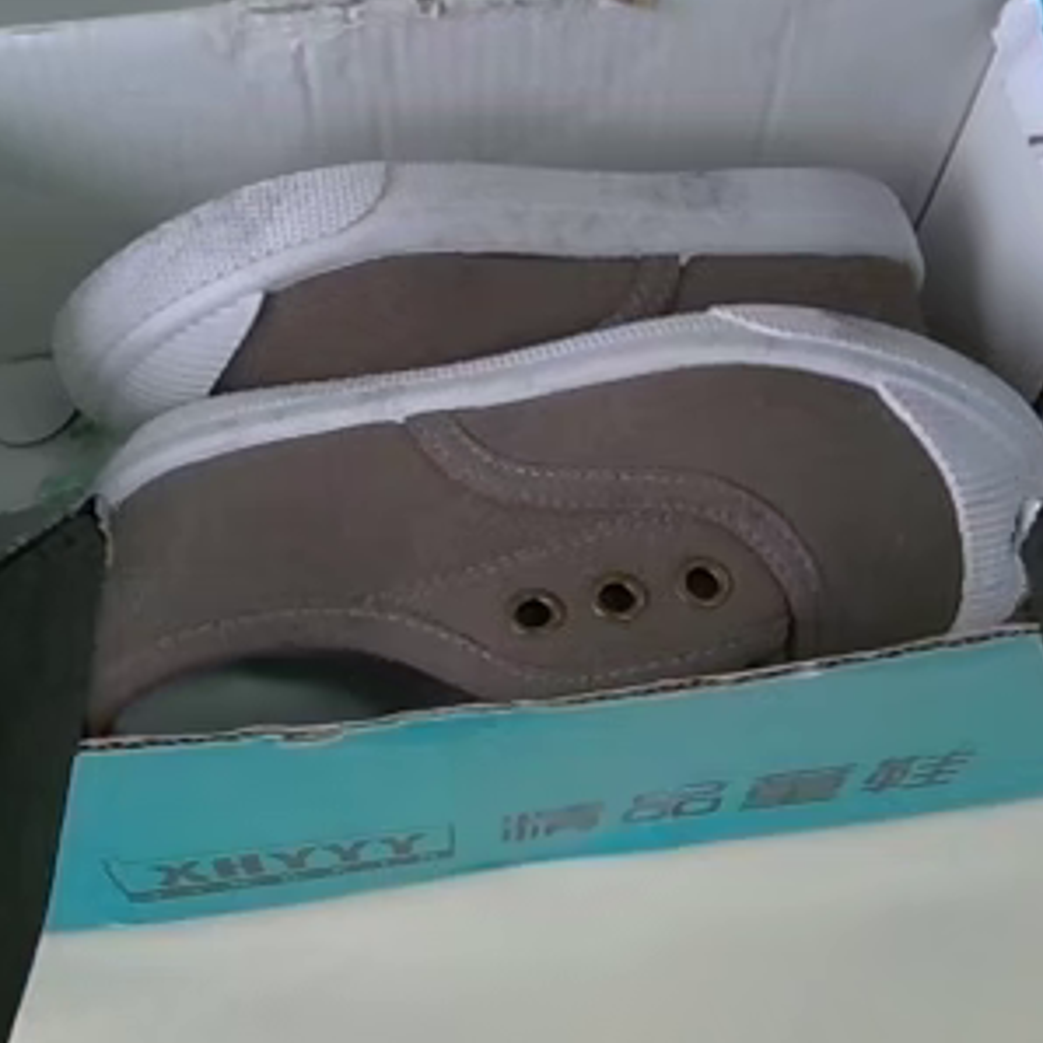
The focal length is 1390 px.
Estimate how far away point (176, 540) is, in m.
0.188
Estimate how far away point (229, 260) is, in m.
0.210
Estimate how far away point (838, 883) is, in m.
0.211
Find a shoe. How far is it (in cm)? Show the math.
Pixel: (365, 267)
Edge pixels: (56, 321), (899, 209)
Apparent size = √((899 - 56)² + (321 - 209)²) = 850 px
Real size ≈ 13.8 cm
Depth = focal length × real size / apparent size = 1390 × 13.8 / 850 = 22.6 cm
